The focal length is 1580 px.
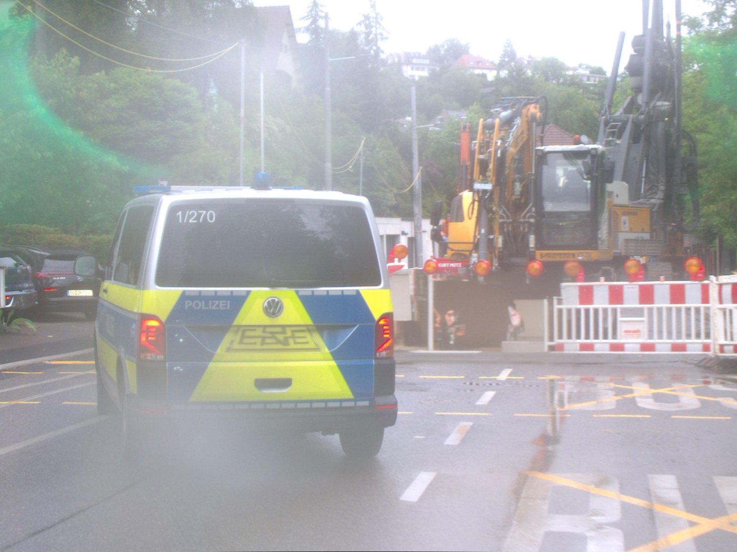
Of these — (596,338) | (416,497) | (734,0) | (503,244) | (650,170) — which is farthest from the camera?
(650,170)

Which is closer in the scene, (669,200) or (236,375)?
(236,375)

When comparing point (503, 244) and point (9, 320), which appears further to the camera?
point (9, 320)

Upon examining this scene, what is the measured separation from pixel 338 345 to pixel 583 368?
10.7m

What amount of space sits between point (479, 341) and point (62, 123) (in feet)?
25.0

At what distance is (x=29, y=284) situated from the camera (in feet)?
93.8

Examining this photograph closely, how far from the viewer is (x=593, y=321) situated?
66.9 feet

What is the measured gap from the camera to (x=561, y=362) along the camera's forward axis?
20.6 metres

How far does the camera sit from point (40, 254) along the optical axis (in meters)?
30.6

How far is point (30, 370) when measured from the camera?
19.7 m

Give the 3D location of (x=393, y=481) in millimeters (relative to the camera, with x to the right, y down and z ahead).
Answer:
(162, 1340, 10363)

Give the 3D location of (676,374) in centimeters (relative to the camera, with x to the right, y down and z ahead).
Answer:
(388, 124, 1994)

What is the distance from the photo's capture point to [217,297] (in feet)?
33.0

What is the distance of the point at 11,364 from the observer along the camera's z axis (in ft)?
65.6

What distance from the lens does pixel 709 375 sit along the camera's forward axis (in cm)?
1970

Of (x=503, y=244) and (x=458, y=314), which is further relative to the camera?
(x=503, y=244)

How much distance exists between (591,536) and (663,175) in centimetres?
4175

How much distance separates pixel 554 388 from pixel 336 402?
7362 millimetres

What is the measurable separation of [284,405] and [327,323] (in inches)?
23.4

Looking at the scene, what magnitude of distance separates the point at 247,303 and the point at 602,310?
1088 cm

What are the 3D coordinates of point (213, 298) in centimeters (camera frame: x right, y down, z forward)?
(-99, 14, 1008)

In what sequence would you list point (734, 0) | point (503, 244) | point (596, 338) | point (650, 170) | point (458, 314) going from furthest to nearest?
point (650, 170) → point (734, 0) → point (596, 338) → point (503, 244) → point (458, 314)

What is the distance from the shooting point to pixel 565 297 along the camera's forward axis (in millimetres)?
24401
